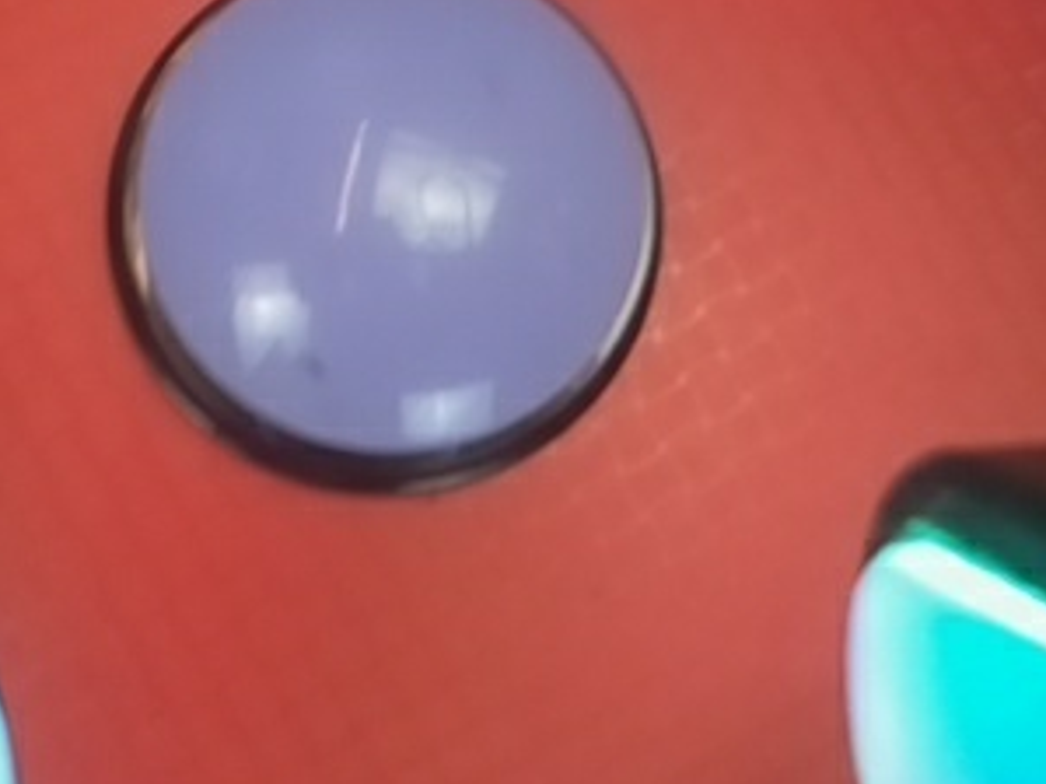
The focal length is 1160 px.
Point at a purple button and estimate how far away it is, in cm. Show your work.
Location: (386, 183)
Edges: (120, 217), (655, 217)
Apparent size = 655 - 120 = 535 px
True size: about 7.4 cm
Distance from the camera = focal length * true size / apparent size = 1160 * 7.4 / 535 = 16.0 cm
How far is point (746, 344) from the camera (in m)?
0.19
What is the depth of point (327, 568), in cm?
18.1
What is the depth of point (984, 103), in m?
0.20
